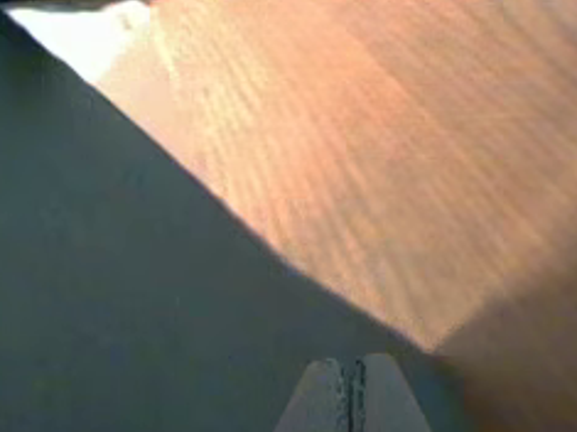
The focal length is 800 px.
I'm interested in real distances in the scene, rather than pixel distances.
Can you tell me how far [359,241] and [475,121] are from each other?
0.272 feet

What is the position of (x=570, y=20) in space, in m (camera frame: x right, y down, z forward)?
(0.132, -0.091, 0.356)

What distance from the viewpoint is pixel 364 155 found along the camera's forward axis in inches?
17.09

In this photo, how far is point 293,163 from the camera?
0.491m

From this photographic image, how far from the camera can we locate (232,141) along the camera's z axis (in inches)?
22.56

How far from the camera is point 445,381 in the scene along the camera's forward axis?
31.7 cm

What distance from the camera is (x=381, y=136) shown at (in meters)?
0.430

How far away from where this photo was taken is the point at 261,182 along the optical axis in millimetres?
512

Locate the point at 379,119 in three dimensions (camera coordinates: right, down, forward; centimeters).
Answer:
(5.1, -5.5, 44.1)

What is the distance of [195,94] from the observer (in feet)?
2.219

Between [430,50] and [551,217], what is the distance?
0.154 m

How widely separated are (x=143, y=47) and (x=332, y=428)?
824 mm

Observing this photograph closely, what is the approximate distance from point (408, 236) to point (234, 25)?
1.220 ft

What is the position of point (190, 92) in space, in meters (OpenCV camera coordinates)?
(-0.083, -0.107, 0.681)

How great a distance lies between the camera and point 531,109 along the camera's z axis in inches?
13.78

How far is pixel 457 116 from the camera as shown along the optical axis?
38.9cm
